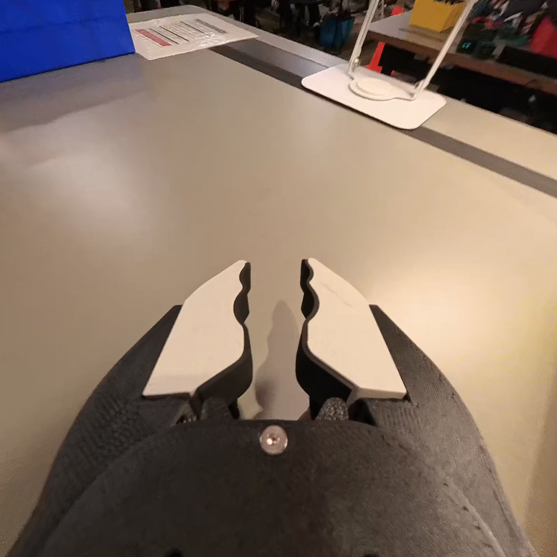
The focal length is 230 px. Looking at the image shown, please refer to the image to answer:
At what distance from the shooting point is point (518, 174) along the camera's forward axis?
0.315 metres

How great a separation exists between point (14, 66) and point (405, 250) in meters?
0.624

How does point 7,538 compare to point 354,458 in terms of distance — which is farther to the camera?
point 7,538

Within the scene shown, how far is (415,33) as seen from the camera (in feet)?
4.148

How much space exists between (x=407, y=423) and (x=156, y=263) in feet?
0.697

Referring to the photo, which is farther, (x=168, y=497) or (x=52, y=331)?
(x=52, y=331)

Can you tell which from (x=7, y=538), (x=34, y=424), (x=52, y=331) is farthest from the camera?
(x=52, y=331)

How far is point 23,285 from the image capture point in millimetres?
190

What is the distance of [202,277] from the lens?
0.669ft

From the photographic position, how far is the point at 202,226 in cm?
23.5

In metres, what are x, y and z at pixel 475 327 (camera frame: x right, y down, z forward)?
(0.164, 0.041, 0.194)

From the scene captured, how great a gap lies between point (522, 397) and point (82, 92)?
2.085 feet

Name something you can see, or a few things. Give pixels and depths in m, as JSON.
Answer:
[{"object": "table", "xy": [271, 180], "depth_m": 0.279}]

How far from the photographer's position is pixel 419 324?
0.634ft

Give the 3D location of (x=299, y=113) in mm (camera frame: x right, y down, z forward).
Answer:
(33, -262, 370)

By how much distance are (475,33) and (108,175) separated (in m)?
1.707

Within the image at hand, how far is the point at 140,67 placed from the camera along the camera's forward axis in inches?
16.67

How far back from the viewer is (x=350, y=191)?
0.910 ft
